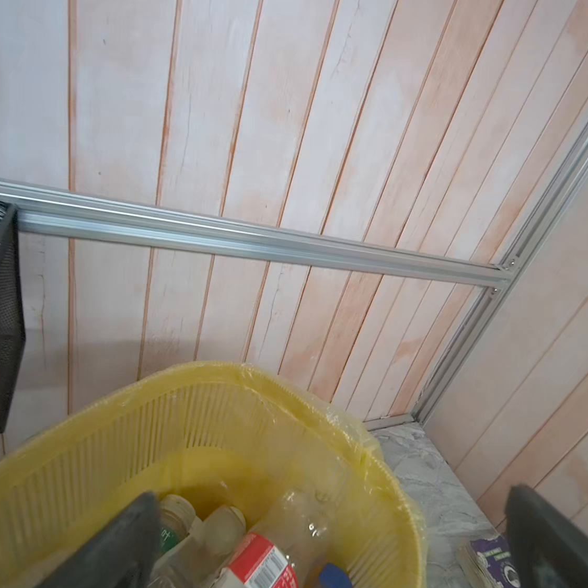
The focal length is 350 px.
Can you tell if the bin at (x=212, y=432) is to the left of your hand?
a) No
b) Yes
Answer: b) Yes
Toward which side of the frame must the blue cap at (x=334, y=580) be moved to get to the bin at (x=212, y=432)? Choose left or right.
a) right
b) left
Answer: b) left
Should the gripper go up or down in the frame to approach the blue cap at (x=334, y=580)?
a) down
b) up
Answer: a) down
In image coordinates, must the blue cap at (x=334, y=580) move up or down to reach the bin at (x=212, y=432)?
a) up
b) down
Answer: a) up
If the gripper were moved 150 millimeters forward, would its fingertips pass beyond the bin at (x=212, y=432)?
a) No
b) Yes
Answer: a) No
